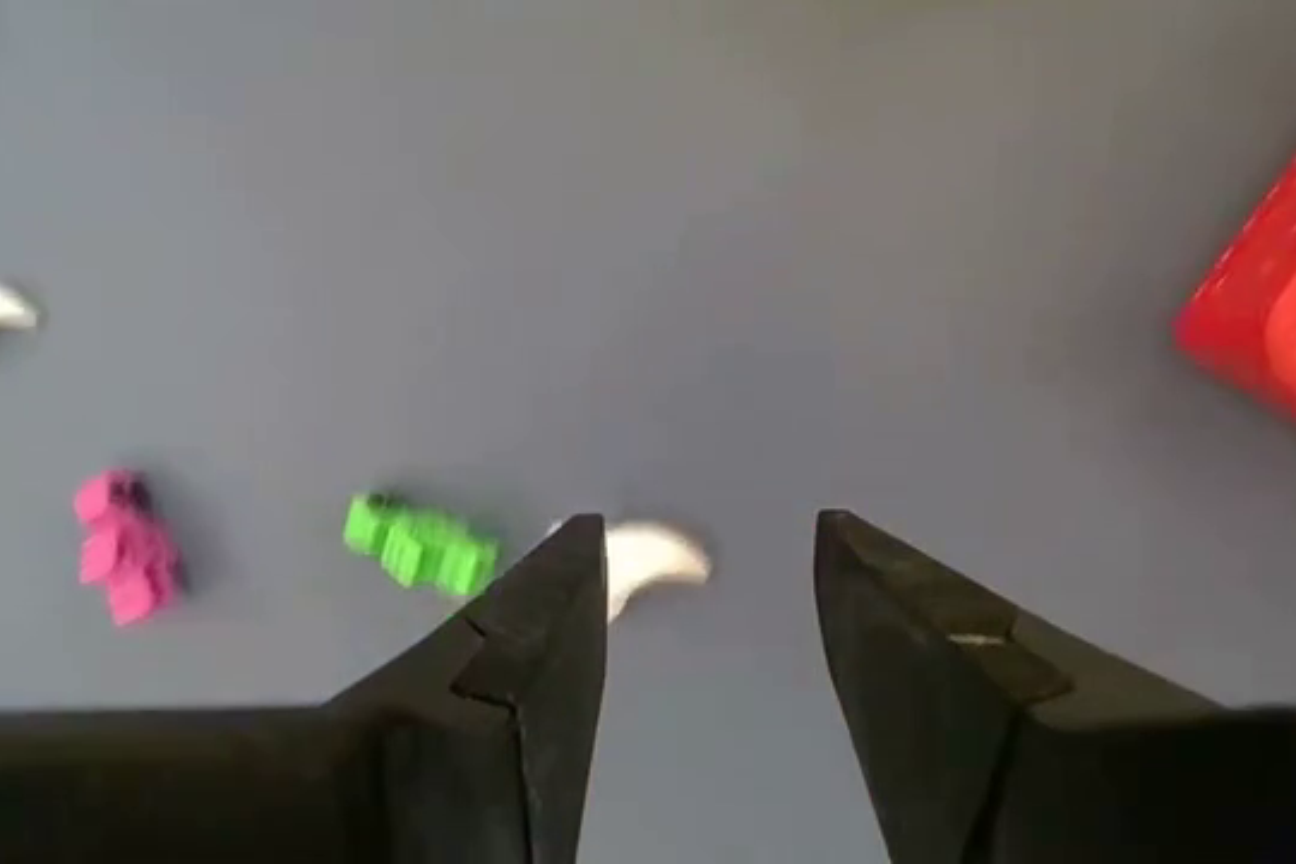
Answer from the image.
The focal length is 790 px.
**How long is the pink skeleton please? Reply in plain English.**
In the real world, the longest dimension of the pink skeleton is about 3.5 cm.

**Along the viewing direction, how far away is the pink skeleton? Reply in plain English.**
The pink skeleton sits 17.5 cm from the camera.

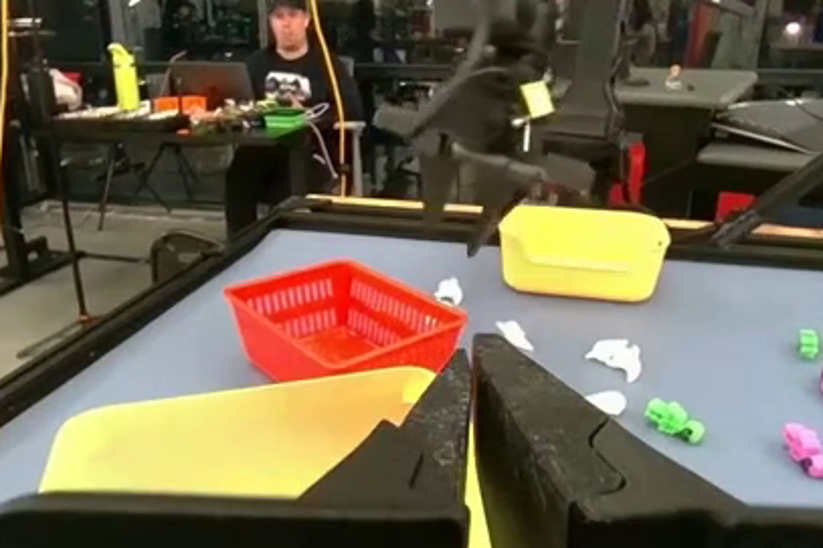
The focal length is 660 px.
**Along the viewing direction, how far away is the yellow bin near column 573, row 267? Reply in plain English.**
The yellow bin near column 573, row 267 sits 59.9 cm from the camera.

